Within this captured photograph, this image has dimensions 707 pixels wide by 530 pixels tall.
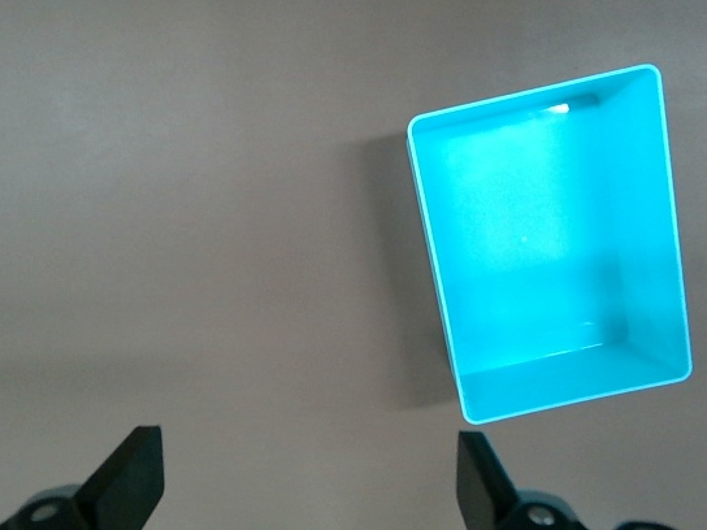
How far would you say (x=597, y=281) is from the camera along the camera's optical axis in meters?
0.60

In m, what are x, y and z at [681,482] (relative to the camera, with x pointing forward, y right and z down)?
(0.648, 0.421, 0.279)

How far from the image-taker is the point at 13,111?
56.7cm

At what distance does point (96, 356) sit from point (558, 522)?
2.063ft

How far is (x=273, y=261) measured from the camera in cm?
59.8

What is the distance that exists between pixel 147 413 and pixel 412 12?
0.57 meters

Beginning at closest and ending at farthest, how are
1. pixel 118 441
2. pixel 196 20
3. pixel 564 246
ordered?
pixel 196 20 < pixel 564 246 < pixel 118 441

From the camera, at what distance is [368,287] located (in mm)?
604

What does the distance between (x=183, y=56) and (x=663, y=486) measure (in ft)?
2.60

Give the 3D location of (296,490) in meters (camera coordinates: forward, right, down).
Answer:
(0.646, -0.073, 0.290)

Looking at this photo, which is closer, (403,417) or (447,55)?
(447,55)

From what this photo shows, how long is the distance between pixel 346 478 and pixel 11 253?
496 mm

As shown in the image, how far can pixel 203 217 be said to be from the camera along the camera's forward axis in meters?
0.59

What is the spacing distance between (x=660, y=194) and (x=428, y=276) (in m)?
0.25

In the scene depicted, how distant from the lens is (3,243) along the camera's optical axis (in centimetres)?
59.2

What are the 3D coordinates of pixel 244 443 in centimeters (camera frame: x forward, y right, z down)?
(63.6, -13.7, 22.6)

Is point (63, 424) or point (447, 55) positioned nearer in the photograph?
point (447, 55)

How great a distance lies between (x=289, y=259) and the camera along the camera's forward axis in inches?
23.53

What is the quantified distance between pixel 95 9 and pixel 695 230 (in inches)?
29.06

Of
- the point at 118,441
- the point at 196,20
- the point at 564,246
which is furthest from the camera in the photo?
the point at 118,441

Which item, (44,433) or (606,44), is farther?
(44,433)

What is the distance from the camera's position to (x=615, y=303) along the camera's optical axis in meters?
0.60

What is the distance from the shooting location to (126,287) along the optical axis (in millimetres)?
602
